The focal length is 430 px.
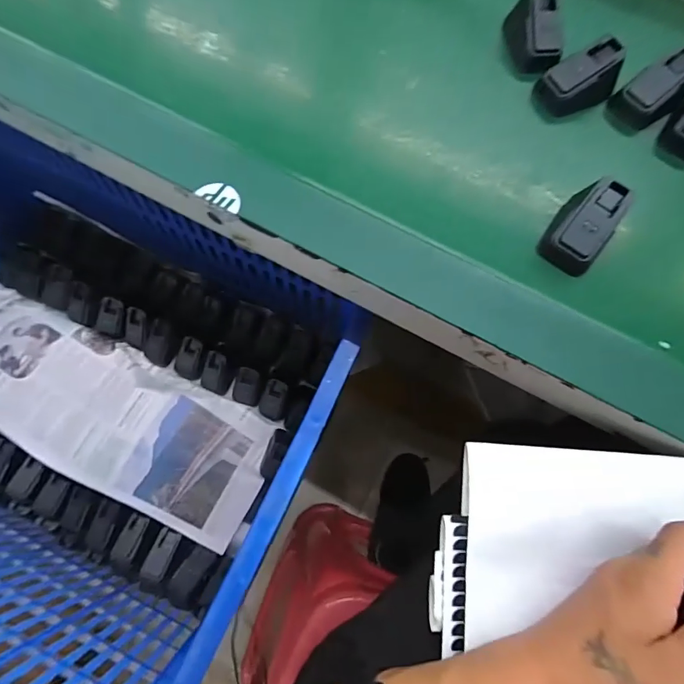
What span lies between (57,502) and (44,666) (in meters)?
0.259

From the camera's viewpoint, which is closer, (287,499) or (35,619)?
(287,499)

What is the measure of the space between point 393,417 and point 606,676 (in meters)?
0.816

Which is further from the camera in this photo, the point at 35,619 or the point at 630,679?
the point at 35,619

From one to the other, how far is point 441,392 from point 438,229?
2.134ft

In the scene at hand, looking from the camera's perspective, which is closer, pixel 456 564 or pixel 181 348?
pixel 456 564

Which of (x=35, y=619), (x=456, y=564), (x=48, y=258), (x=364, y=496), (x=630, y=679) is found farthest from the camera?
(x=364, y=496)

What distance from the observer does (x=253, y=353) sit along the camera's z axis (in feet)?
2.066

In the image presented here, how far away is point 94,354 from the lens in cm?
59.9

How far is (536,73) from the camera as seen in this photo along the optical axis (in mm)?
403

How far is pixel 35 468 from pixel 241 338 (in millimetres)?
336

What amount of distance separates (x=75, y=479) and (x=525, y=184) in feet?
2.071

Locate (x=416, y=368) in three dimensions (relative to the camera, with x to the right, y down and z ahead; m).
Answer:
(0.179, 0.064, 1.030)

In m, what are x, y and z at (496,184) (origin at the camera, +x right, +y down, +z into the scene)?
(0.133, -0.135, 0.368)

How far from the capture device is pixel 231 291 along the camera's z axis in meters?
0.618

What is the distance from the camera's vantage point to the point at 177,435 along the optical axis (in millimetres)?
573

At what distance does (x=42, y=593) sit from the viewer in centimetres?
47.6

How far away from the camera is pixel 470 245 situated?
1.284 feet

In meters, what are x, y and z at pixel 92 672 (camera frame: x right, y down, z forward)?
(-0.232, 0.307, 0.396)

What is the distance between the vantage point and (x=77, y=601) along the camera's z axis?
0.497 metres

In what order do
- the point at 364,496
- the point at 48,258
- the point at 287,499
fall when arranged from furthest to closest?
1. the point at 364,496
2. the point at 48,258
3. the point at 287,499

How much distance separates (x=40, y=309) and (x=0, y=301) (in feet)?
0.197

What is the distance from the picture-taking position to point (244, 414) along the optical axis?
60.3cm
